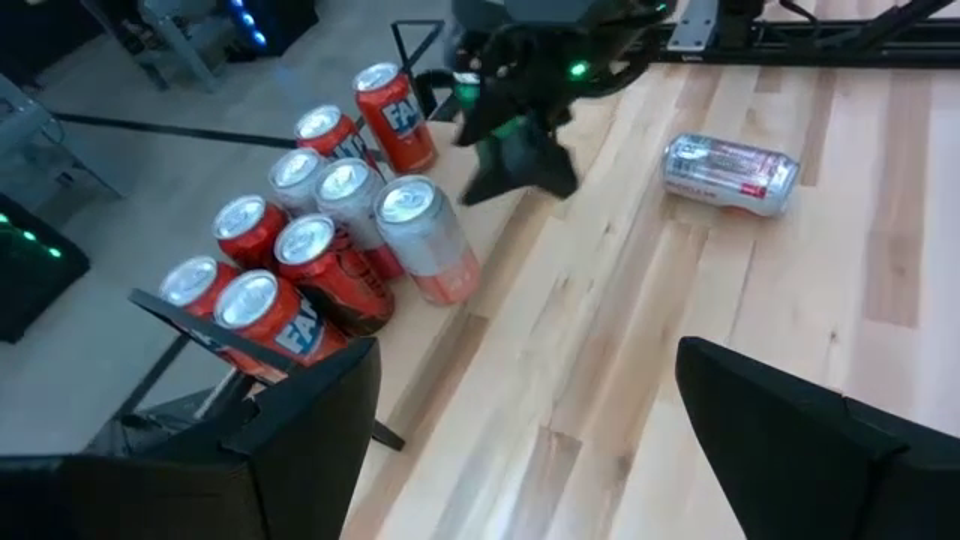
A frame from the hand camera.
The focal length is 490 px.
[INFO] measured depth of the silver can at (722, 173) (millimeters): 484
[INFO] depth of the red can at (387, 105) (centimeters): 53
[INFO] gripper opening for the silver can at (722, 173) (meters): 0.06
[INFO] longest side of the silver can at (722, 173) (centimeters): 12
